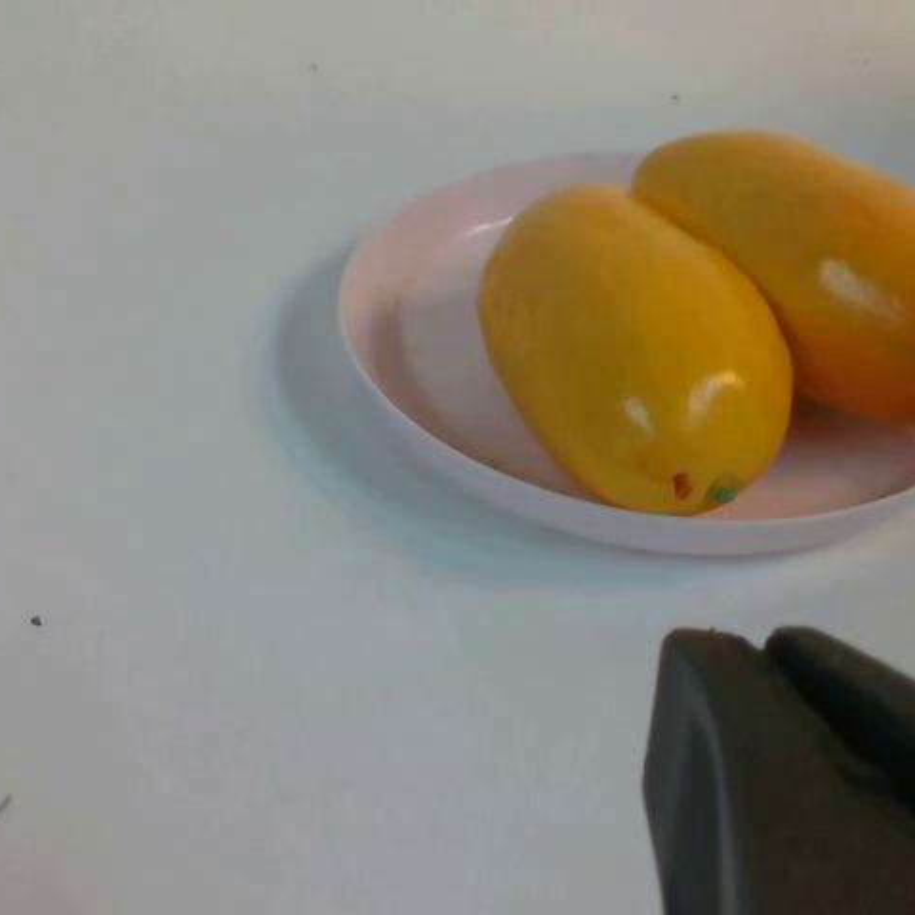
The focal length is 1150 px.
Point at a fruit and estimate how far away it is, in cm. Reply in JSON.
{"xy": [639, 353], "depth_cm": 26.2}
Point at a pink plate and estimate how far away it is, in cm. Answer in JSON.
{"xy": [847, 471], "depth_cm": 29.4}
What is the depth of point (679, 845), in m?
0.081
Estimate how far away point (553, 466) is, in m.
0.305
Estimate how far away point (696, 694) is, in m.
0.098
